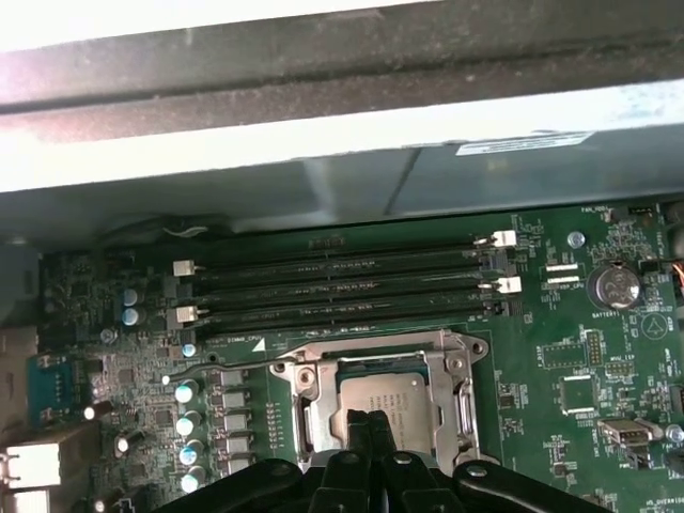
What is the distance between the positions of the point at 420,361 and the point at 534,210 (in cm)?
9.1

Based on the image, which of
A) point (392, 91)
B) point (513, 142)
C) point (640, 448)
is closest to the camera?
point (392, 91)

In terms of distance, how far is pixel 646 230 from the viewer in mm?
201

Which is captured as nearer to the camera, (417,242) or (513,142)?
(513,142)

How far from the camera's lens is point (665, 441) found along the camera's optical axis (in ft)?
0.643

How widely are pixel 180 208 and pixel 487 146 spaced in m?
0.115

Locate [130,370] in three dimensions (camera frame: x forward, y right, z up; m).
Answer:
(0.202, -0.102, -0.052)

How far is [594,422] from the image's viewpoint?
0.197 metres

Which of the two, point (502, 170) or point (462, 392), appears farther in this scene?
point (462, 392)

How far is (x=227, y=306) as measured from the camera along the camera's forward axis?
0.660ft

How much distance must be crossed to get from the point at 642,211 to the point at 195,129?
21.7 cm

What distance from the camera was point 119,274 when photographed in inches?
8.06

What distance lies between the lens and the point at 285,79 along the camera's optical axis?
0.054m

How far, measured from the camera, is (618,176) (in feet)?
0.503

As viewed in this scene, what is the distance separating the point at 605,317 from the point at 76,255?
25.8cm

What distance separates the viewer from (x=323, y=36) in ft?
0.173

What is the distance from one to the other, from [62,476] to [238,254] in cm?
11.8

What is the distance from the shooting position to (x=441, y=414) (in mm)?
191

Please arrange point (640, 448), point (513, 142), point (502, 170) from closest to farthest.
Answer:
point (513, 142)
point (502, 170)
point (640, 448)

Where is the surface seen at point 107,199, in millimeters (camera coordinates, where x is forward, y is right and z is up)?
(131, -74, 20)

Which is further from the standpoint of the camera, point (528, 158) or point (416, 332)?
point (416, 332)

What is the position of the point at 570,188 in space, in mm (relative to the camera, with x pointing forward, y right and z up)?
(172, 93, 30)

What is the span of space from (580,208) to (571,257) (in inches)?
0.94
